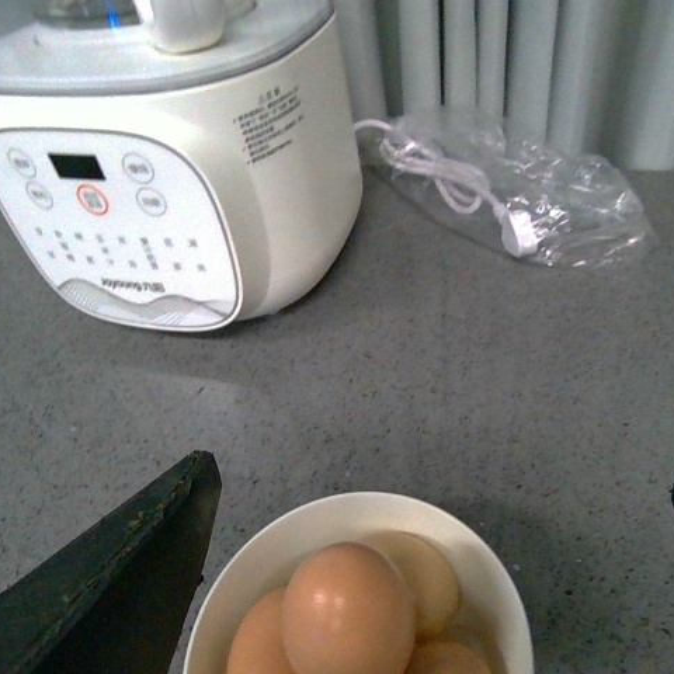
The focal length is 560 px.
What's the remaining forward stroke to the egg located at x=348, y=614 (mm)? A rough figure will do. 27
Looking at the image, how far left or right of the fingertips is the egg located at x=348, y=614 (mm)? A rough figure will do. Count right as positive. -21
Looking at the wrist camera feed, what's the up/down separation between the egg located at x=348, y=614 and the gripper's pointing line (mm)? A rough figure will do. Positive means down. 82
